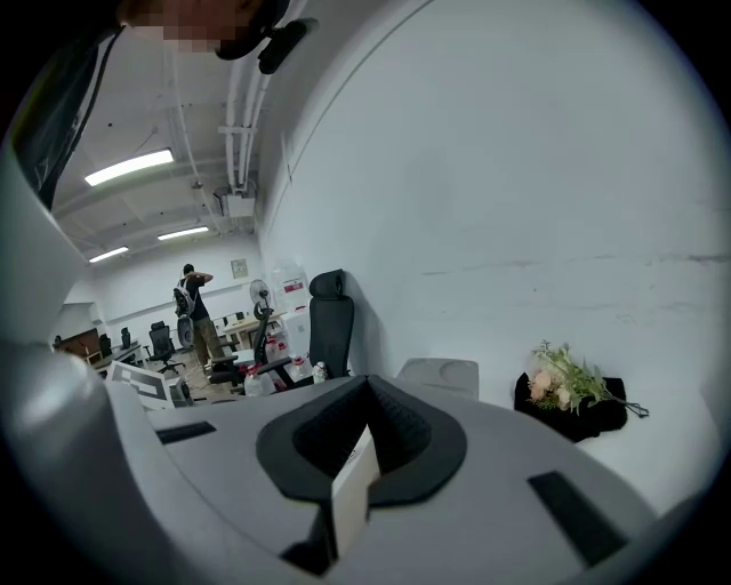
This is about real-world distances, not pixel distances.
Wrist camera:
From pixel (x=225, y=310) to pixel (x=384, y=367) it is 502 cm.
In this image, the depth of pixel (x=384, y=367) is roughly 89 cm.
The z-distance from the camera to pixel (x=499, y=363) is 42 cm.
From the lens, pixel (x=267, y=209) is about 247 cm away.
